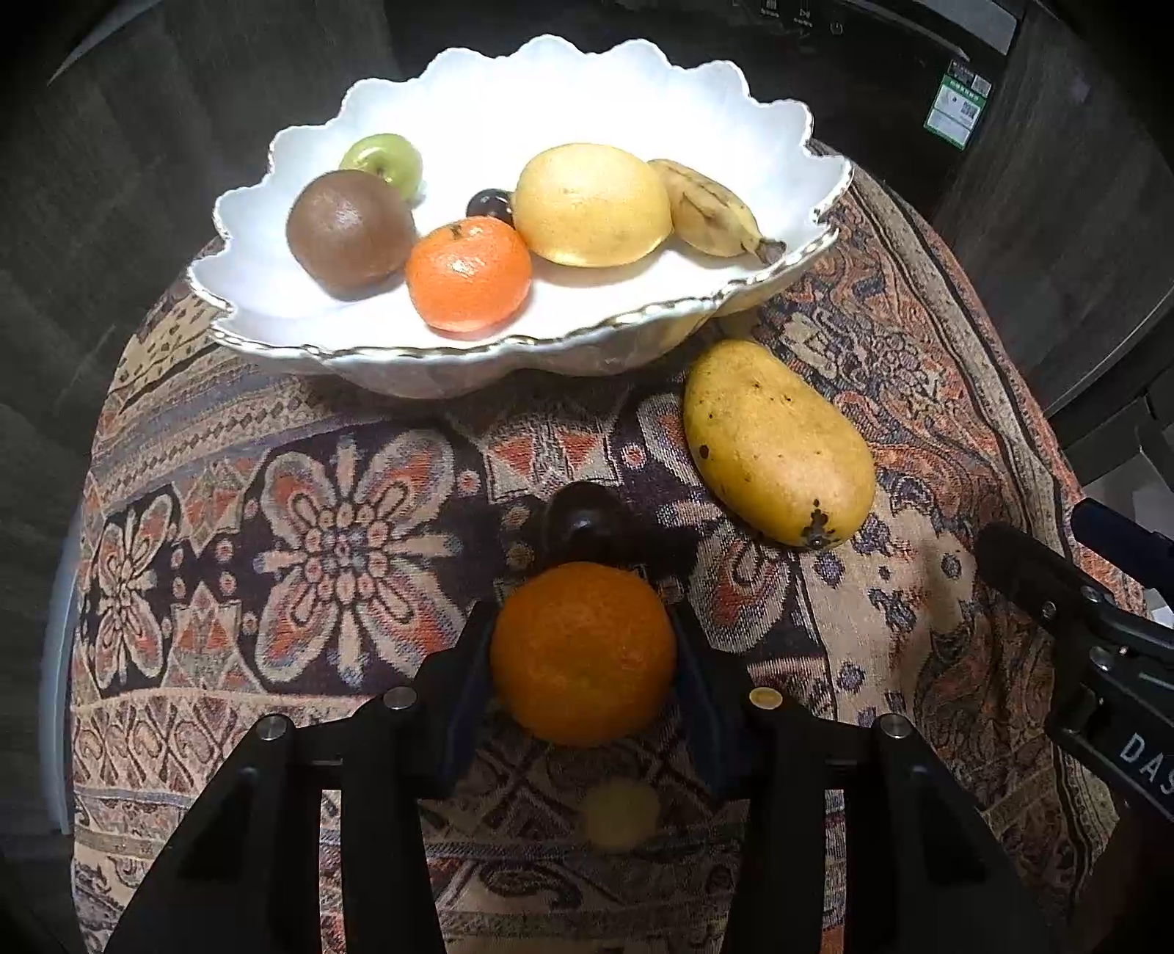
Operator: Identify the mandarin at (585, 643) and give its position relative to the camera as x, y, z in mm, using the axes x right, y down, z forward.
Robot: (1, 30, 91)
